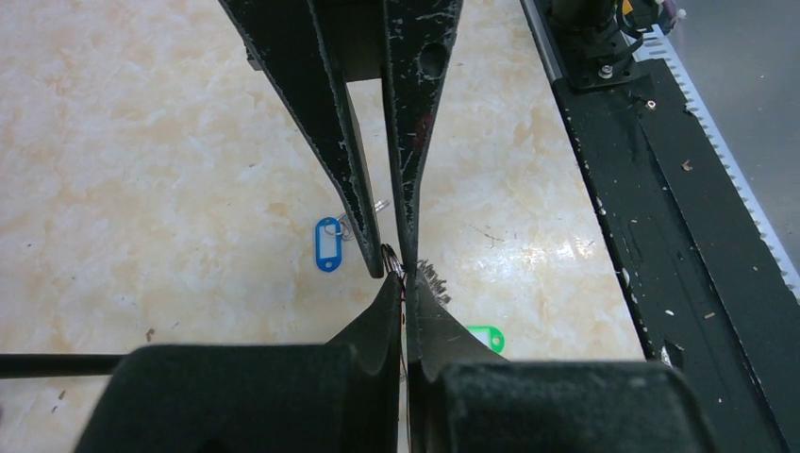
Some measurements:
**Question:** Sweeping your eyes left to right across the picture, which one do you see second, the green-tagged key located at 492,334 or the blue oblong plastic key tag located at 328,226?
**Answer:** The green-tagged key

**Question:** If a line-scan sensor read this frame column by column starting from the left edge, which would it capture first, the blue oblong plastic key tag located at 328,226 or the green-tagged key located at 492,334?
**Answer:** The blue oblong plastic key tag

